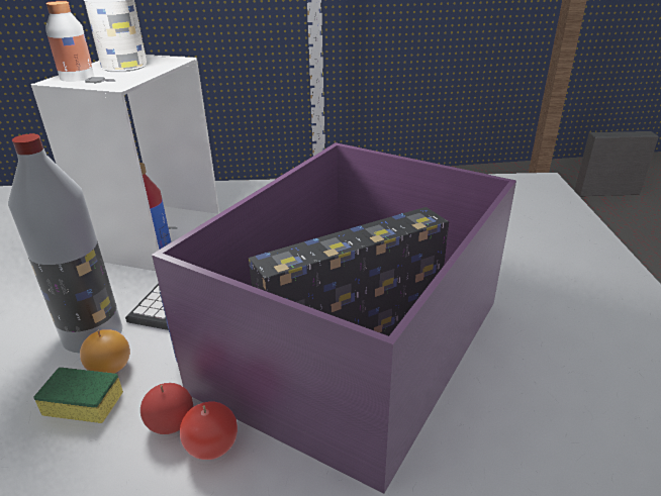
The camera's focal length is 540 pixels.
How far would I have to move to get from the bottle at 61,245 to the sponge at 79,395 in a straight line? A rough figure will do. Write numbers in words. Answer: eight inches
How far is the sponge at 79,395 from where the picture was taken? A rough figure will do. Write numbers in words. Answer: twenty-seven inches
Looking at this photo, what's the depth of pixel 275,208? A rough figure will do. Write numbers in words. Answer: thirty-one inches
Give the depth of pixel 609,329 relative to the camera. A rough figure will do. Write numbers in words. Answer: thirty-two inches
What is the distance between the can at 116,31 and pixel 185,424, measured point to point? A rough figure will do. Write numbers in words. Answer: twenty-five inches
